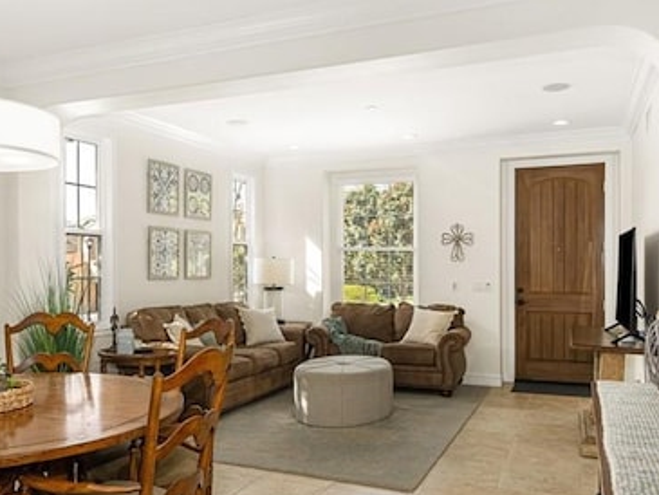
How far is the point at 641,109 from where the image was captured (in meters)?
5.52

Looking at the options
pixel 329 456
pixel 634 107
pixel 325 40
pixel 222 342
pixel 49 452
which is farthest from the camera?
pixel 634 107

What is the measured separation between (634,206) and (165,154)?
15.0 ft

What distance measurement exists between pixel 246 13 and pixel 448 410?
3774 millimetres

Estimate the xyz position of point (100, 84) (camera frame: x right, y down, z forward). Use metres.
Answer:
(-1.48, -1.05, 4.13)

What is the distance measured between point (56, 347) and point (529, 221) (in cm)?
511

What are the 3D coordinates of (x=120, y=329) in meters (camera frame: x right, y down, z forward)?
(-1.67, 0.65, 5.06)

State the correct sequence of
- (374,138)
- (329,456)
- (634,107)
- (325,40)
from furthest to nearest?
(374,138)
(634,107)
(329,456)
(325,40)

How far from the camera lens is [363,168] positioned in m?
7.78

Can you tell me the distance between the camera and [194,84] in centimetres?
389

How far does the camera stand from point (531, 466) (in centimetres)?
417

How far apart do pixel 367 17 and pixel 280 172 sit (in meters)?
4.69

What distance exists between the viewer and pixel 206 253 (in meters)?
6.95

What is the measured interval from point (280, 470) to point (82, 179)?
9.82 ft

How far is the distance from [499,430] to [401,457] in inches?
46.5

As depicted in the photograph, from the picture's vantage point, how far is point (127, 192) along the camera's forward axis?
5773mm

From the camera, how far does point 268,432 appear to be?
4899mm

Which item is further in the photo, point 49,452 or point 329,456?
point 329,456

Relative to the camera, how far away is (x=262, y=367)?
19.6 feet

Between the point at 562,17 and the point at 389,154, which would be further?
the point at 389,154

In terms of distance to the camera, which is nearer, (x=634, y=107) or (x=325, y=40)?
(x=325, y=40)

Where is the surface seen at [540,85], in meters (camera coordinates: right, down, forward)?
(1.58, -1.22, 5.15)

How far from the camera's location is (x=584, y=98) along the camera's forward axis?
5559 millimetres
